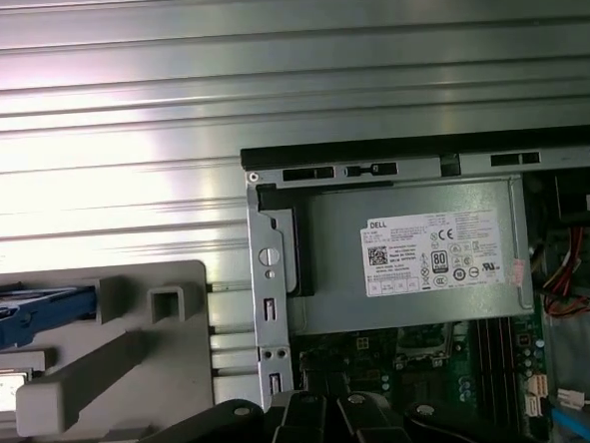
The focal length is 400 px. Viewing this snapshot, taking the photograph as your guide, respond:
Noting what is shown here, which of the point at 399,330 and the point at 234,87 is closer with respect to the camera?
the point at 399,330

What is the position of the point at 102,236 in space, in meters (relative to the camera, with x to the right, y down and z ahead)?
(-0.183, 0.015, 0.374)

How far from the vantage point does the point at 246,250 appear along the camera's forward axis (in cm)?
37.4

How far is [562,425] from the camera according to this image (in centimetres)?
35.2

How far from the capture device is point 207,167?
0.377 m

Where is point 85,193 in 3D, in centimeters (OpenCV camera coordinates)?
(-20.0, -2.7, 37.6)

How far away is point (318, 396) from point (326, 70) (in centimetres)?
33.1

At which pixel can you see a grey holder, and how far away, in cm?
(151, 378), 36.3 cm

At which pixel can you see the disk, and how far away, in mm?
(35,312), 252 mm

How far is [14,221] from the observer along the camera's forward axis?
375 mm

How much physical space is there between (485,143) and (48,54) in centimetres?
40.0

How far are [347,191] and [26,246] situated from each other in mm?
327

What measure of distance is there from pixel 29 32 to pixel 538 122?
1.652ft

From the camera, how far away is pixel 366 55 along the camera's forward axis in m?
0.382

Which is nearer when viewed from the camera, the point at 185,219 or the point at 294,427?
the point at 294,427

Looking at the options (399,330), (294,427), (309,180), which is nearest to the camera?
(294,427)

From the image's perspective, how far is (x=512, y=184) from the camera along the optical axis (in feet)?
0.717

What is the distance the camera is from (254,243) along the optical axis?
0.202 meters

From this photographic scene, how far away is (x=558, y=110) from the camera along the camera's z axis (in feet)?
1.252
